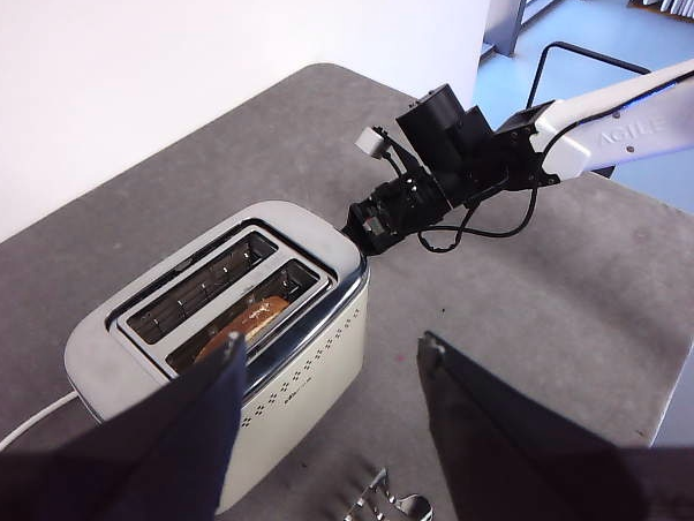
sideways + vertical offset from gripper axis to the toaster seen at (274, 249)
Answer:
You'd move 5.5 cm left and 10.4 cm down.
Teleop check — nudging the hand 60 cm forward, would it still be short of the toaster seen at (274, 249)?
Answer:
no
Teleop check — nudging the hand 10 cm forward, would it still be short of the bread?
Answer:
yes
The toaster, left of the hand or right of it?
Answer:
Left, as far as I can tell.
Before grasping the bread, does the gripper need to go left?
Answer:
yes
